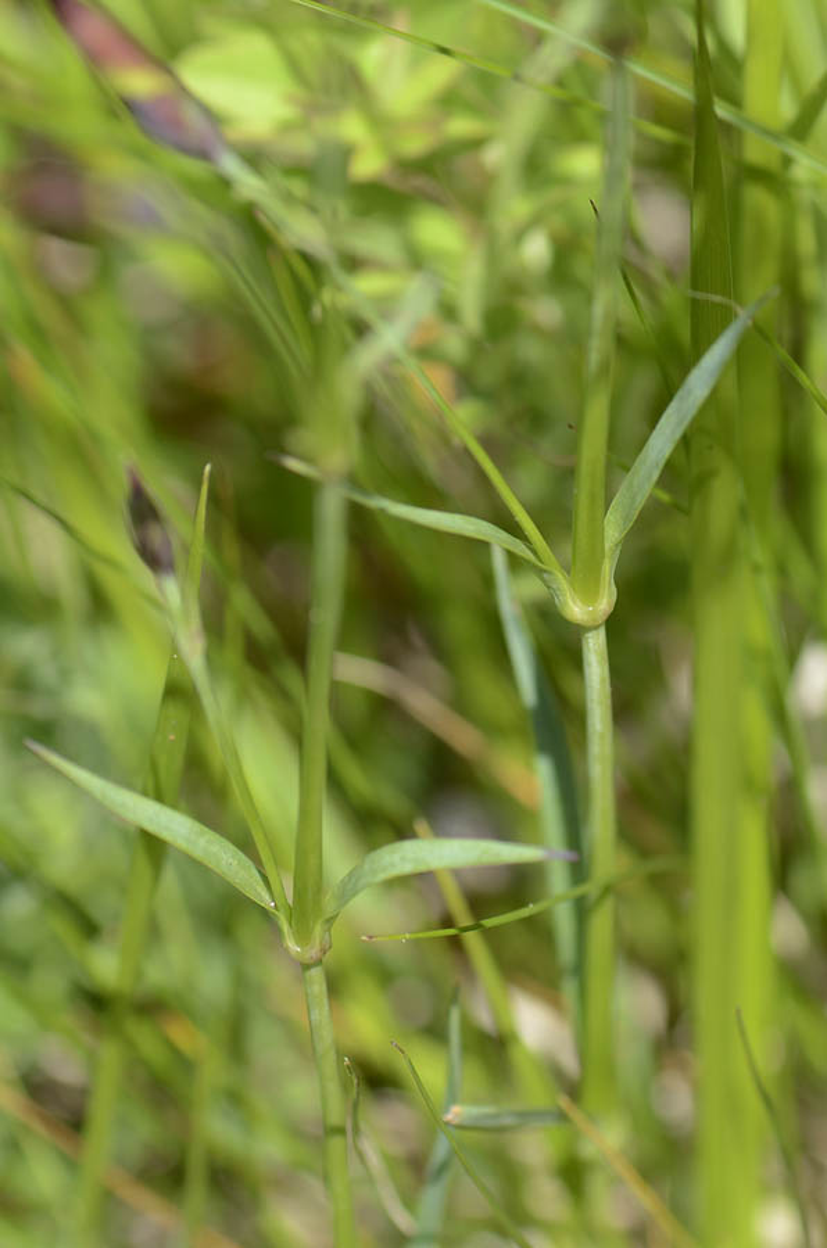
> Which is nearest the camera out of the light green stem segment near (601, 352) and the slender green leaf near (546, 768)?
the light green stem segment
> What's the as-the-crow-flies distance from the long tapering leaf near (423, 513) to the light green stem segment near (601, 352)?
approximately 2.3 cm
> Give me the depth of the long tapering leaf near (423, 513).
approximately 16.8 cm
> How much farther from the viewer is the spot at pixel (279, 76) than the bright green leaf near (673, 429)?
approximately 6.1 cm
